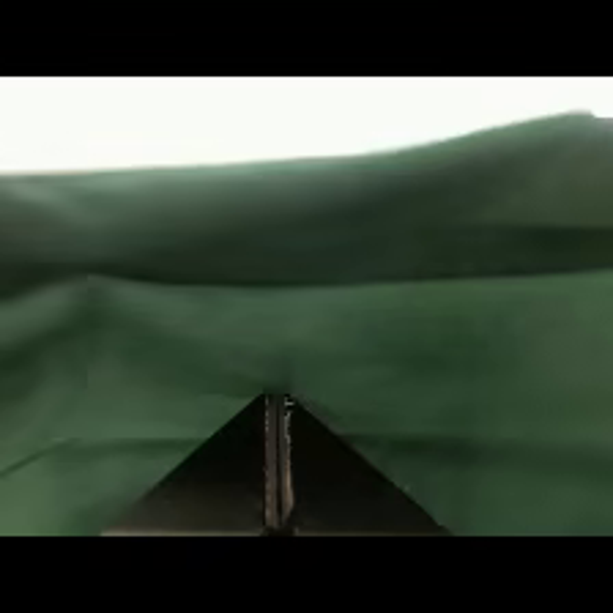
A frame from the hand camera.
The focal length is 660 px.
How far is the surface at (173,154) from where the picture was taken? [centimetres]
Roughly 21.1 centimetres from the viewpoint.
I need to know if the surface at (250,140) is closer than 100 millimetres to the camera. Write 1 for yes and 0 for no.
0
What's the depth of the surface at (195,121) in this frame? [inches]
Maybe 8.4 inches.
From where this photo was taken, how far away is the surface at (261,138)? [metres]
It's 0.220 metres away.
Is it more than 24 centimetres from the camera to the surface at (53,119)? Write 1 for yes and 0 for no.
0
